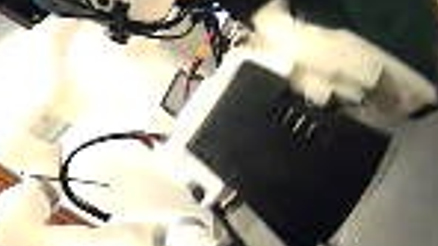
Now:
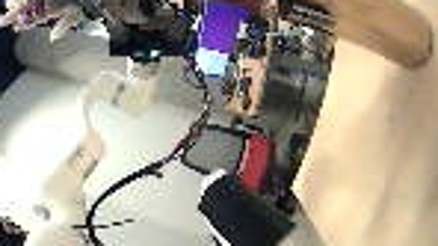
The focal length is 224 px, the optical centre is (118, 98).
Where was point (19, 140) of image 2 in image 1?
[0, 62]
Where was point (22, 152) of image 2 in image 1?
[2, 74]
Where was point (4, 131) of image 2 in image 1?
out of view
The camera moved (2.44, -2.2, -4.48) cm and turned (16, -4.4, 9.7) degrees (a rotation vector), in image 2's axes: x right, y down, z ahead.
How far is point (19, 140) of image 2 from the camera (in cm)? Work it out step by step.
In image 1: (0, 62)
Lens distortion: too large to triangulate
Depth: about 237.2 cm
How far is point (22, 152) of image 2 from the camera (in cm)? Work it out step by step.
In image 1: (2, 74)
Lens distortion: too large to triangulate
Depth: about 227.5 cm
